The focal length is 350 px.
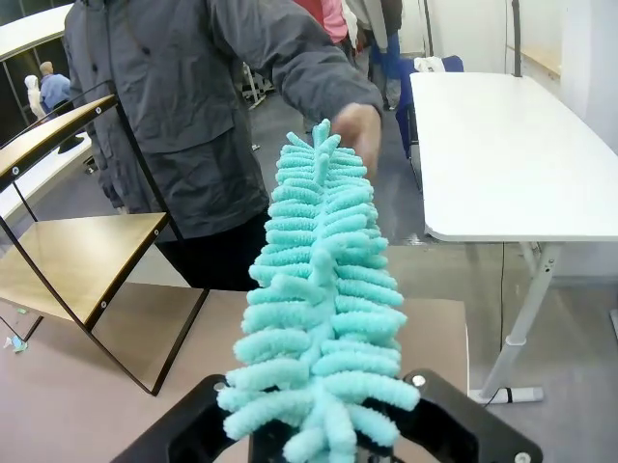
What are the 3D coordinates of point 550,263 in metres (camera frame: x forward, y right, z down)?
(0.619, 0.518, 0.048)

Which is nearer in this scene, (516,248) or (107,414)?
(107,414)

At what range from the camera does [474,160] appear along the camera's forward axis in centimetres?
73.3

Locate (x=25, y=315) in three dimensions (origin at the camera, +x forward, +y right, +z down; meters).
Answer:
(0.596, -0.653, 0.172)

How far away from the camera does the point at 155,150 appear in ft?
1.963

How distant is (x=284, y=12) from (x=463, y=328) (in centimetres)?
51.0

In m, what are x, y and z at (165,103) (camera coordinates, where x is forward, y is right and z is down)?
(0.552, -0.256, -0.246)

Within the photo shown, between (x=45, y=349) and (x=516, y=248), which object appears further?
(x=516, y=248)

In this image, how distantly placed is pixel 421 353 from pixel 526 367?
1.057 meters

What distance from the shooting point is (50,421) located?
0.385 m

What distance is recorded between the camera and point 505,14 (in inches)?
100.63

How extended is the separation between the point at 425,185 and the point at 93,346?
2.297ft

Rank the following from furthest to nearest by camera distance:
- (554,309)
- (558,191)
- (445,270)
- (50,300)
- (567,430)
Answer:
(445,270) > (554,309) > (567,430) > (558,191) > (50,300)

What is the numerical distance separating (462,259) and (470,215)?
3.805 ft

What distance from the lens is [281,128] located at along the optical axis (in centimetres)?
344.4

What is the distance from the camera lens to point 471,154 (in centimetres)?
75.4

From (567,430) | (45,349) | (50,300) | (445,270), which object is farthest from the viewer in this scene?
(445,270)

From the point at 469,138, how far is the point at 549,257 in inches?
14.98

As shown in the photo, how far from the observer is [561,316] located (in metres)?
1.222

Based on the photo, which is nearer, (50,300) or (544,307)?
(50,300)

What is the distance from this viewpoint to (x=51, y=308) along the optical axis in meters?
0.344

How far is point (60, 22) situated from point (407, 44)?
5.546 meters

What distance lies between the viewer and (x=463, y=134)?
84.6 centimetres
